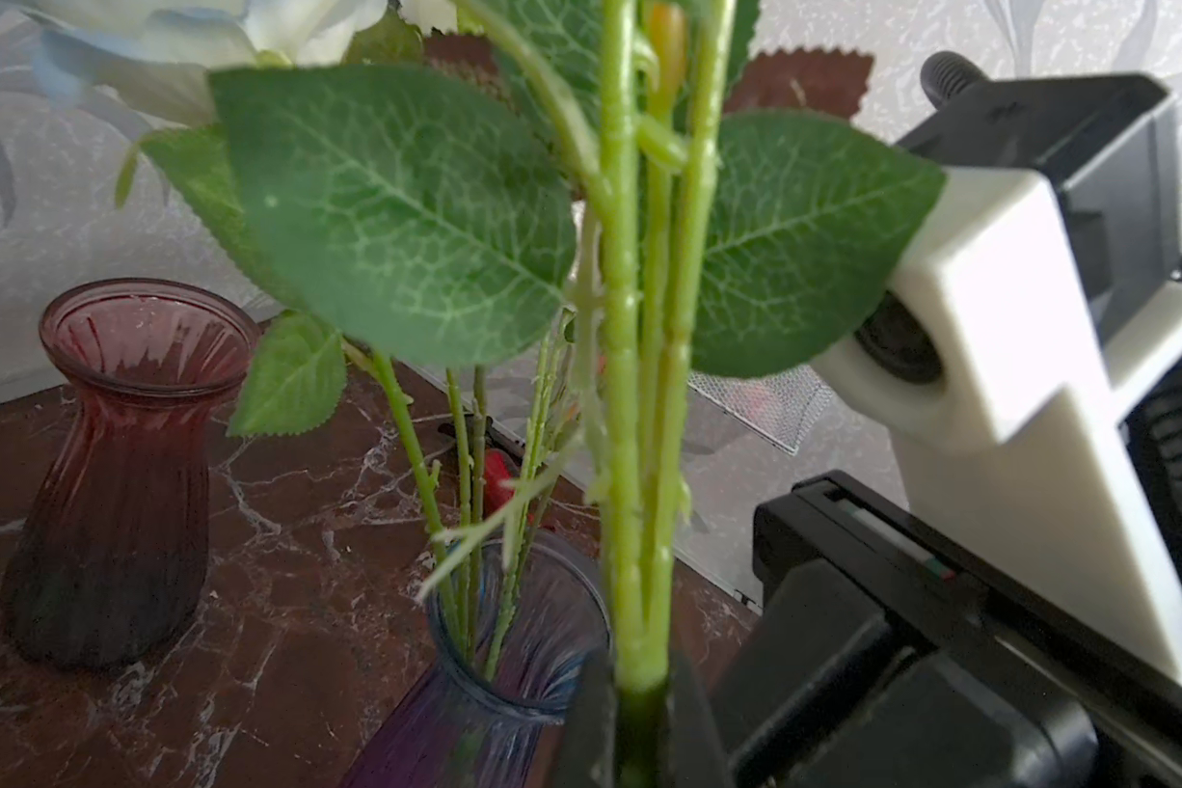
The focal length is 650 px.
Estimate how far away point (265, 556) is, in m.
0.516
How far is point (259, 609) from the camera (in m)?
0.481
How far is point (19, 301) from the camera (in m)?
0.537
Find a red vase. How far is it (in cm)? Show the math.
Pixel: (147, 344)
Endpoints: (74, 666), (160, 280)
Size in pixels = √((160 - 74)² + (666 - 280)²) = 395 px
Physical size ≈ 22.2 cm
Distance from the camera = focal length × physical size / size in pixels = 650 × 22.2 / 395 = 36.5 cm
